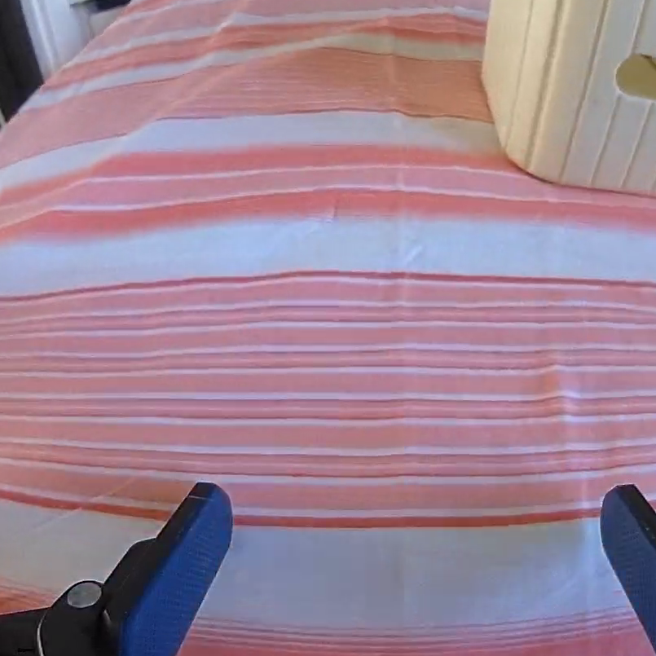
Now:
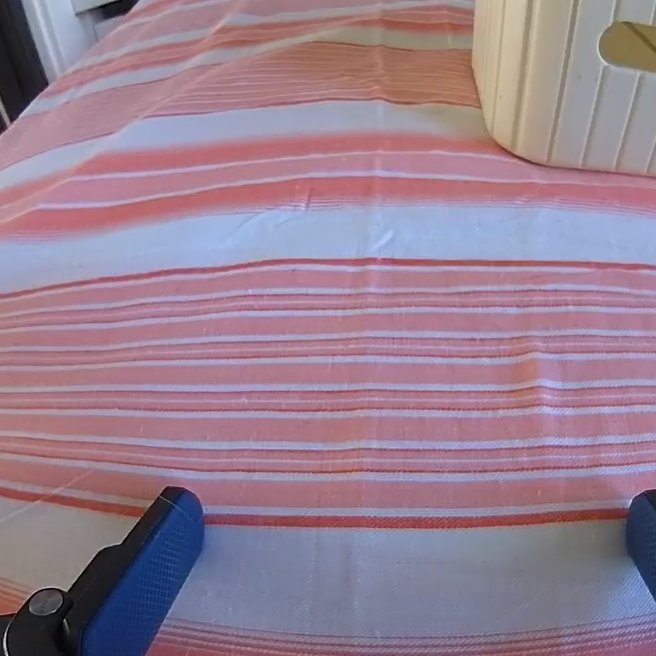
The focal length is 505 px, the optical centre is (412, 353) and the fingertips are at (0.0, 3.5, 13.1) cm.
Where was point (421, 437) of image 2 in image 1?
[454, 444]
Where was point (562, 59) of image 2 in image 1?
[580, 88]
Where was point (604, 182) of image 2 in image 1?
[610, 201]
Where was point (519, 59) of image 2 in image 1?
[538, 84]
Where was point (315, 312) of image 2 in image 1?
[350, 324]
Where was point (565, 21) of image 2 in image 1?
[586, 52]
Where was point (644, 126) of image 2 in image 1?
[651, 151]
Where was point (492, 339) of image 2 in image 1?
[517, 352]
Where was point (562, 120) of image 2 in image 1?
[576, 143]
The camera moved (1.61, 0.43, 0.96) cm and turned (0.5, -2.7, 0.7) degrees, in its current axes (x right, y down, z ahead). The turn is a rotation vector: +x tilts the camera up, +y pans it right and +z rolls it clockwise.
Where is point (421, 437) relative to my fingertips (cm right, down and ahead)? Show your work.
Same point in image 1: (454, 444)
Lens distortion: small
Without the rotation = (454, 444) rotated by (-0.5, 2.7, -0.7) degrees = (479, 448)
Shift in x = 479 - 421 = 58 px
Pixels from centre = 479 - 412 = 67 px
Depth = (focal length × move right - pixels from centre × move ahead) / shift = (505 × 1.61 - 67 × 0.96) / 58 = (813.05 - 64.32) / 58 = 748.73 / 58 = 12.9 cm
Right of the camera = (x - centre x) × depth / focal length = (421 - 412) × 12.9 / 505 = 0.2 cm
Down from the camera = (y - centre y) × depth / focal length = (437 - 353) × 12.9 / 505 = 2.1 cm
Offset = (right, down, depth) - fingertips = (0.2, 2.1, 12.9) - (0.0, 3.5, 13.1) = (0.2, -1.4, -0.2) cm
Between the fingers? maybe
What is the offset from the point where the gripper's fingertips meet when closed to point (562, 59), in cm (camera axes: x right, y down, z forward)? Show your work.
Same point in image 1: (580, 88)
Lens distortion: large, but it has little effect on this depth
Without the rotation = (580, 88) rotated by (-0.5, 2.7, -0.7) degrees = (603, 87)
Shift in x = 603 - 562 = 41 px
Pixels from centre = 603 - 412 = 191 px
Depth = (focal length × move right - pixels from centre × move ahead) / shift = (505 × 1.61 - 191 × 0.96) / 41 = (813.05 - 183.36) / 41 = 629.69 / 41 = 15.4 cm
Right of the camera ≈ 5.4 cm
Down from the camera ≈ -10.6 cm
Offset = (right, down, depth) - fingertips = (5.4, -10.6, 15.4) - (0.0, 3.5, 13.1) = (5.4, -14.1, 2.3) cm
Between the fingers? no
